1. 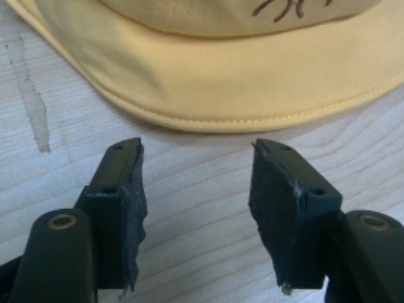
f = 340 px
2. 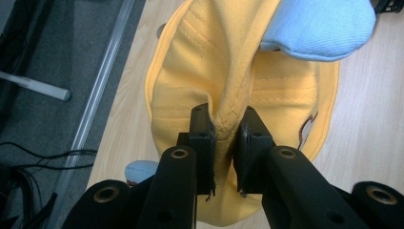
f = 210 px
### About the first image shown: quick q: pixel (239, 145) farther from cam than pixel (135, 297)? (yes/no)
yes

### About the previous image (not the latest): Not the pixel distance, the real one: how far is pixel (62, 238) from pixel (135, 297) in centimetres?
7.3 centimeters

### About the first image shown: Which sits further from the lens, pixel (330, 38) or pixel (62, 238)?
pixel (330, 38)

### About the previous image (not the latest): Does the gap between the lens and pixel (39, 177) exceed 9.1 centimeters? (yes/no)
yes

